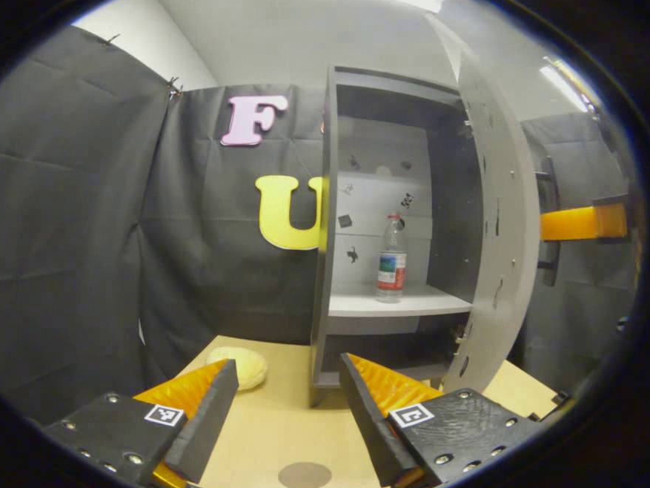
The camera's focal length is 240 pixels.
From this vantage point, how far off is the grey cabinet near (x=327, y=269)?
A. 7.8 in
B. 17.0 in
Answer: B
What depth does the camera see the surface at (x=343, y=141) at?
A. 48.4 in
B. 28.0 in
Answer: B
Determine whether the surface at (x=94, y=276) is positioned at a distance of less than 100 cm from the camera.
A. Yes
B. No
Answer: A
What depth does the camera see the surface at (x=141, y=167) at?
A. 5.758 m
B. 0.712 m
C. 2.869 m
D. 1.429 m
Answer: B
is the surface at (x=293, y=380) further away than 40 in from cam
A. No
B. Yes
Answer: A
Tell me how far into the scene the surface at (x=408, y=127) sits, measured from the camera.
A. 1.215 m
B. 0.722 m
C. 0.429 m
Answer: B
